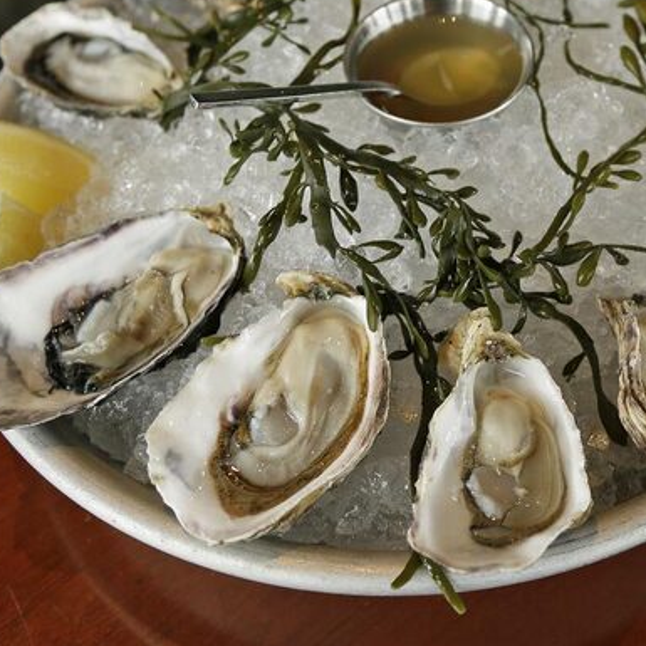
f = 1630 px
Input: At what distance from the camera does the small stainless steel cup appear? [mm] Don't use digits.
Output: Six hundred thirty-one millimetres.
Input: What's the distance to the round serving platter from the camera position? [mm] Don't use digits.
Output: Four hundred seventy-five millimetres.
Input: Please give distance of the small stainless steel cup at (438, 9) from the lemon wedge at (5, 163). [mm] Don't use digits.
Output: One hundred seventy-two millimetres.
